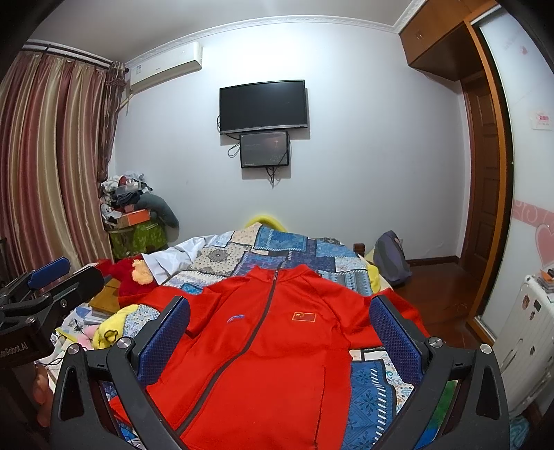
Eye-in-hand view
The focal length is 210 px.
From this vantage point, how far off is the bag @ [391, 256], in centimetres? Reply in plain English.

The bag @ [391, 256] is at a depth of 162.2 centimetres.

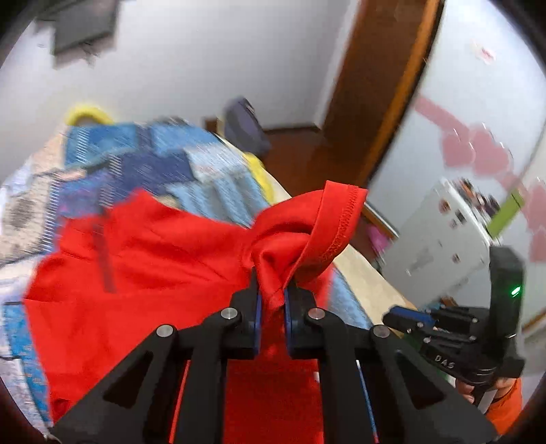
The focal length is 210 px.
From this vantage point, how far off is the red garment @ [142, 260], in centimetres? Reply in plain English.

The red garment @ [142, 260] is at a depth of 25.2 centimetres.

